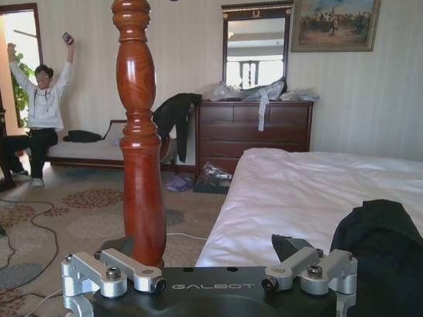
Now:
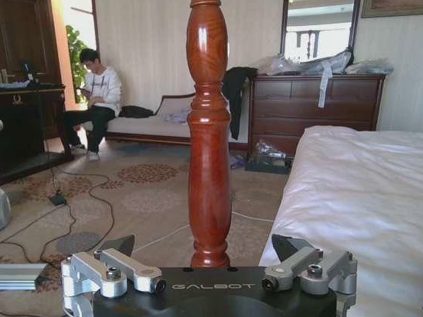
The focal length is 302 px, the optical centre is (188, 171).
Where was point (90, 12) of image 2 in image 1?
[34, 36]
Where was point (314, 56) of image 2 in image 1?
[255, 84]
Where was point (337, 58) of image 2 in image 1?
[272, 86]
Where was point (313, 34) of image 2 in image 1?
[253, 64]
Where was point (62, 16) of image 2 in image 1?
[3, 38]
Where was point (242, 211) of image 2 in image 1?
[190, 232]
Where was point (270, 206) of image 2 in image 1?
hidden
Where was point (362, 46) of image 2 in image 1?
[293, 76]
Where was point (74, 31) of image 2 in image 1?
[17, 54]
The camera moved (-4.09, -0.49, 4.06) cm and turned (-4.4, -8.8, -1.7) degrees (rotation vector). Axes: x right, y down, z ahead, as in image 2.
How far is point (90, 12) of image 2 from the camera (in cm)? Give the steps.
In image 1: (34, 36)
Lens distortion: small
Without the rotation = (34, 36) rotated by (4.4, 8.8, 1.7) degrees = (88, 13)
Parallax in x = 88 - 90 = -2 px, too small to triangulate
Estimated depth ≈ 416.5 cm
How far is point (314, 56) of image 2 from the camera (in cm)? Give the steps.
In image 1: (255, 84)
Lens distortion: small
Without the rotation = (255, 84) rotated by (4.4, 8.8, 1.7) degrees = (312, 56)
Parallax in x = 312 - 314 = -2 px, too small to triangulate
Estimated depth ≈ 313.1 cm
